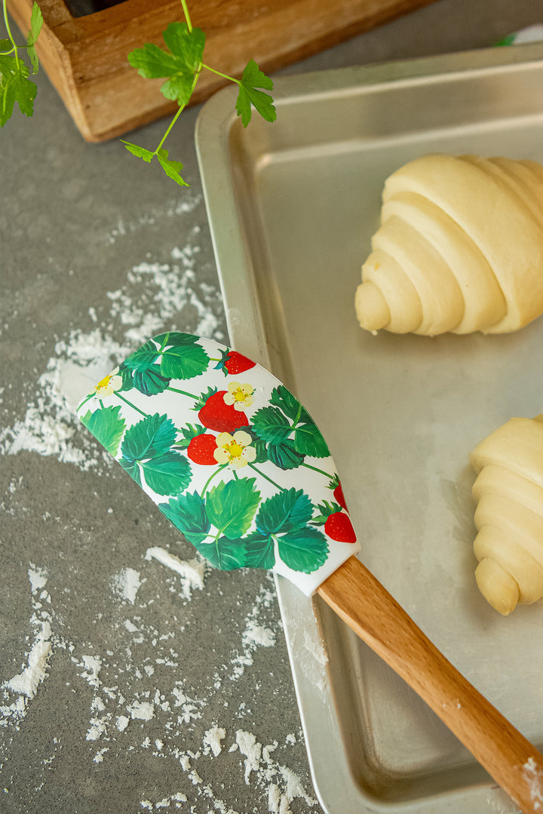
distance from the spot at (516, 565) to the green parsley leaf at (173, 61) (inches) ... 7.7
the spot at (80, 529) camera range (inches) ... 14.2
measured depth of the silicone spatula head at (226, 457) (inches) ... 12.0
the spot at (250, 671) camera depth (inches) ... 13.4
sensor-to-green parsley leaf at (173, 61) distance (inches) ... 10.2
point-to-point distance the spot at (80, 529)–the spot at (446, 555) (inches) ... 5.8
